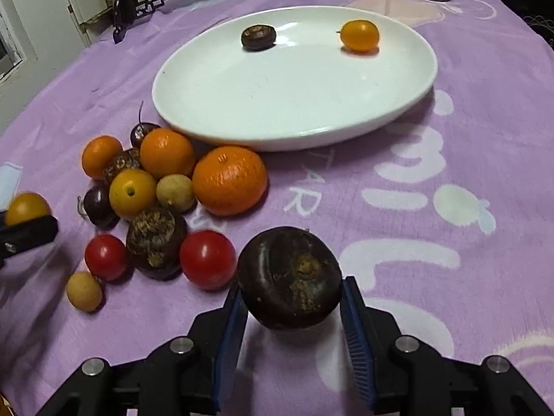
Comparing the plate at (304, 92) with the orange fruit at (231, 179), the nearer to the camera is the orange fruit.
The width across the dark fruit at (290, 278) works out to 1.5 inches.
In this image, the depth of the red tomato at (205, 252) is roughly 5.8 inches.
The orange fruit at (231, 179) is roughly 1.7 inches across.
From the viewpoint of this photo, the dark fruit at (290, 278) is 4.2 inches away.
